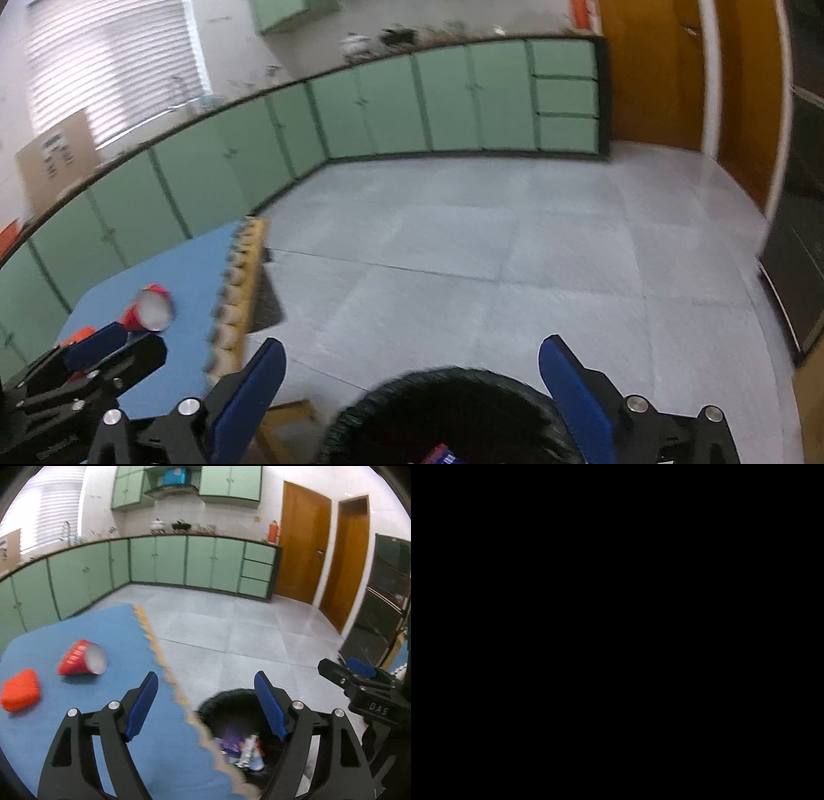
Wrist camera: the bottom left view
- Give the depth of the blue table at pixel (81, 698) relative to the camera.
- around 16.4 cm
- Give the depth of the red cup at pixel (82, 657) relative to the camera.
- around 18.2 cm
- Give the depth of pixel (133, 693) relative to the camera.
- around 8.3 cm
